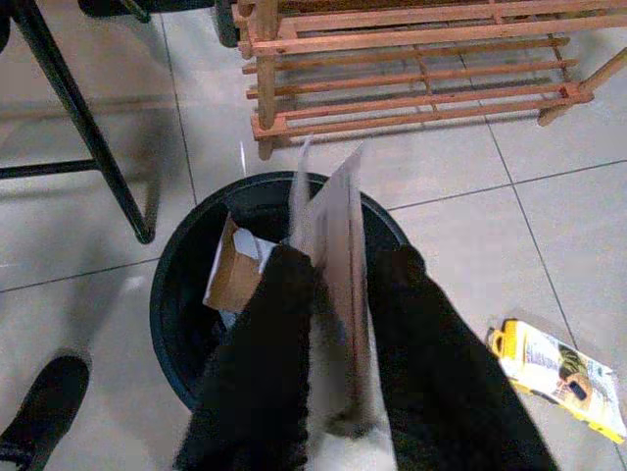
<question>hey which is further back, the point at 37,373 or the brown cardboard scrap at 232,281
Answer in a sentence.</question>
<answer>The point at 37,373 is more distant.</answer>
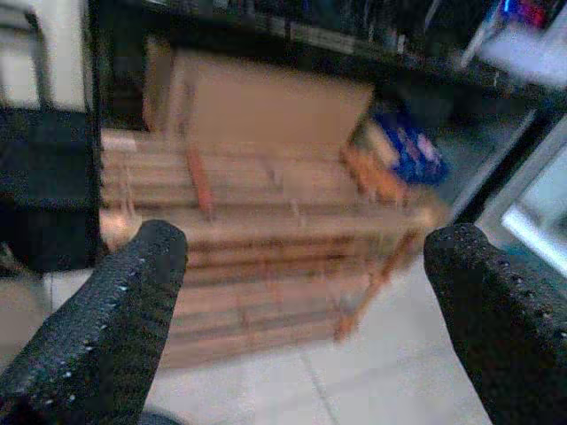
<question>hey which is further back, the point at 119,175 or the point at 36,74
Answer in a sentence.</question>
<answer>The point at 36,74 is more distant.</answer>
